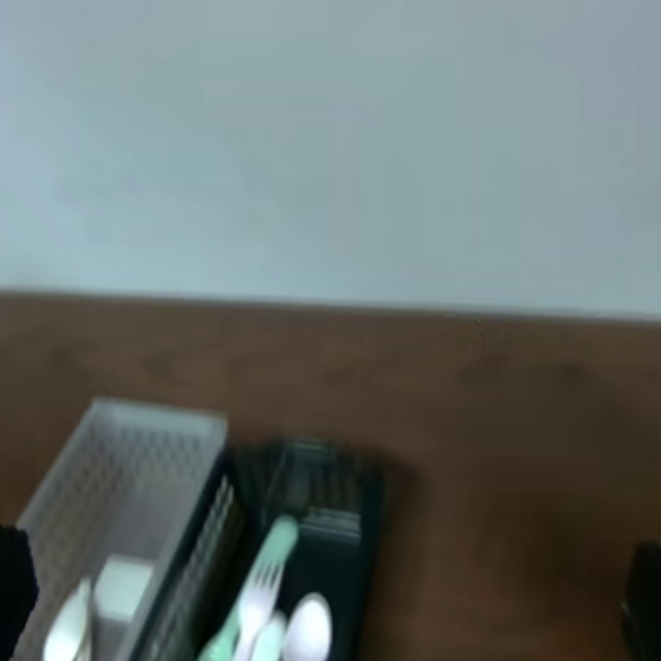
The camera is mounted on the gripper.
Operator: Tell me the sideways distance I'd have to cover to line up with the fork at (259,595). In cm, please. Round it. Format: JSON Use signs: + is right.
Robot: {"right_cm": -5}
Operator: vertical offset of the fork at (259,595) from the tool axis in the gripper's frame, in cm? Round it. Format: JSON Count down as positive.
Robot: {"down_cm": 28}
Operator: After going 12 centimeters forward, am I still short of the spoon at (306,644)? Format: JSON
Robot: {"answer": true}
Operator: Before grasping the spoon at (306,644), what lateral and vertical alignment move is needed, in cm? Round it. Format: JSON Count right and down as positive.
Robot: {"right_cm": -1, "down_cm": 30}
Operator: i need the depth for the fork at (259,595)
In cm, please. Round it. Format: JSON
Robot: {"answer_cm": 46}
